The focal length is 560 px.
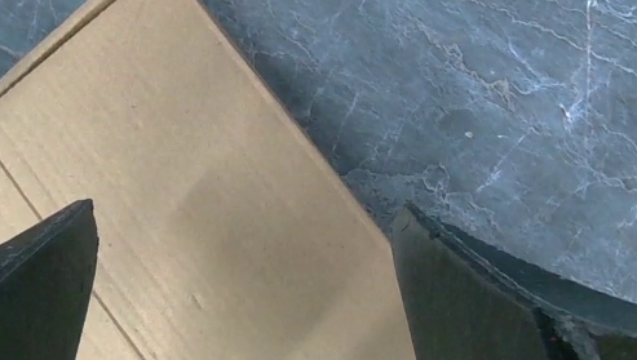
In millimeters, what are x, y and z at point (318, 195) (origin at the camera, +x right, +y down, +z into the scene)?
(-1, 5, 186)

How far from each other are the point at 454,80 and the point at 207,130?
0.347 feet

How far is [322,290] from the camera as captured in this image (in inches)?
7.39

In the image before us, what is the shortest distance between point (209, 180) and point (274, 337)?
57mm

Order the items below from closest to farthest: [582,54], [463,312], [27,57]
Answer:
1. [463,312]
2. [27,57]
3. [582,54]

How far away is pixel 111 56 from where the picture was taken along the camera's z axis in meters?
0.18

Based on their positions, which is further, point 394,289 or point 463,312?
point 394,289

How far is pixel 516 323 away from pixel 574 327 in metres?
0.01

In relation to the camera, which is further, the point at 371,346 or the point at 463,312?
the point at 371,346

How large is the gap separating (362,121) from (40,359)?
0.525 ft

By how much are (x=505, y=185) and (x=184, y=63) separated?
13.7cm

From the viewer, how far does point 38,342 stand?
102mm

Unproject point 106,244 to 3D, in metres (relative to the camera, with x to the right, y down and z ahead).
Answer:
(-0.073, 0.022, 0.186)

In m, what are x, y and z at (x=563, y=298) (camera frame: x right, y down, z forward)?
(0.036, 0.017, 0.088)

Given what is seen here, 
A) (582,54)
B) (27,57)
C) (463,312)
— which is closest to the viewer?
(463,312)

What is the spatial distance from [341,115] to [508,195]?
2.91 inches

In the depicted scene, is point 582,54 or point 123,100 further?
point 582,54

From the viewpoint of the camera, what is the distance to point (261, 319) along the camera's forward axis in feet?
0.62

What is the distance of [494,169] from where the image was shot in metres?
0.23

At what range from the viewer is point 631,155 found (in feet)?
0.76

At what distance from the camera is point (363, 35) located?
0.23 metres

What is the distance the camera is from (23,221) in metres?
0.18

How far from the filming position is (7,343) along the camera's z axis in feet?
0.29
